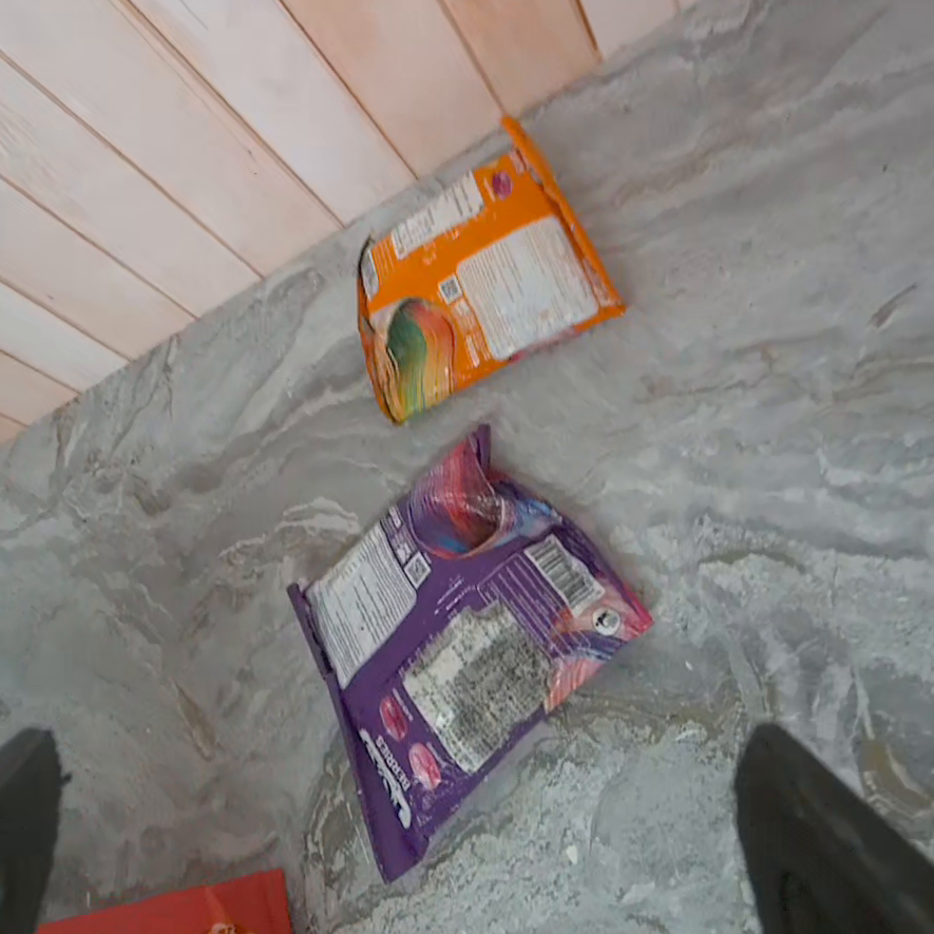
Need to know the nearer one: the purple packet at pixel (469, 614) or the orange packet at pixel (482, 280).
purple packet
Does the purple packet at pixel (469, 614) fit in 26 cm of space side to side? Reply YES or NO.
YES.
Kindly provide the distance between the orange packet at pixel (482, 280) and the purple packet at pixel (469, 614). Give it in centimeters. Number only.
16.7
